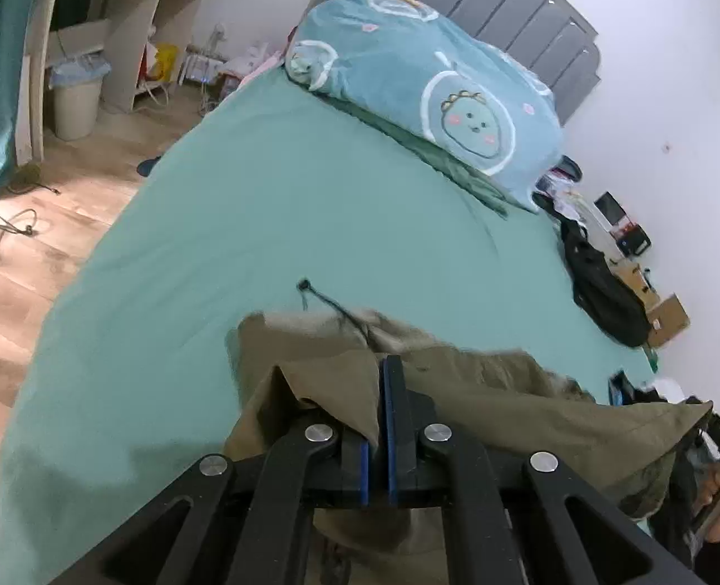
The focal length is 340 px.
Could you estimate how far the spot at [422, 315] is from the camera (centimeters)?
The depth is 47.3 cm.
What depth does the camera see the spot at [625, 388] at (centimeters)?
Close to 60.0 cm.
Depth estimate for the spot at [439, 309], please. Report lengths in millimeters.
The depth is 499 mm.
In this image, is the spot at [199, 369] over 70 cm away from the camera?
No
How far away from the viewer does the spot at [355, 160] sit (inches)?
26.5 in, roughly.
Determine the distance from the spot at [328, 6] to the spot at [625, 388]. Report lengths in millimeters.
Somewhere around 1422 mm.
